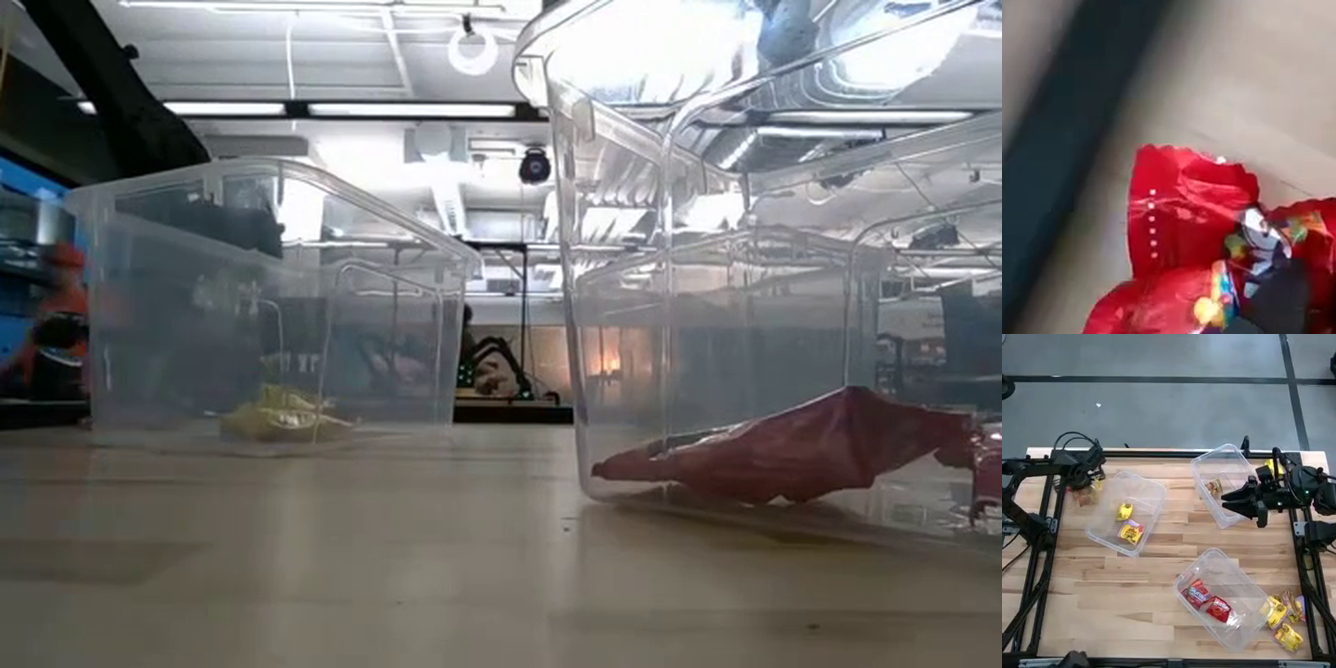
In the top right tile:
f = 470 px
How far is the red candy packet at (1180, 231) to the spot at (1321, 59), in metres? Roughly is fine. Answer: The distance is about 0.05 m.
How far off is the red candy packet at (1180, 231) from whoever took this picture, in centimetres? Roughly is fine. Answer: 10 cm or so.
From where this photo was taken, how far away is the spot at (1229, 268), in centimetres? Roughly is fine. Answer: Approximately 9 cm.
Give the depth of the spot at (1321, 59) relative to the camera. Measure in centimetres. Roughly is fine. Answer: I'd estimate 11 cm.
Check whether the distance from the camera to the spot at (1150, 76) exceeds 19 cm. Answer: No.
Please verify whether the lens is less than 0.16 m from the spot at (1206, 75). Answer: Yes.
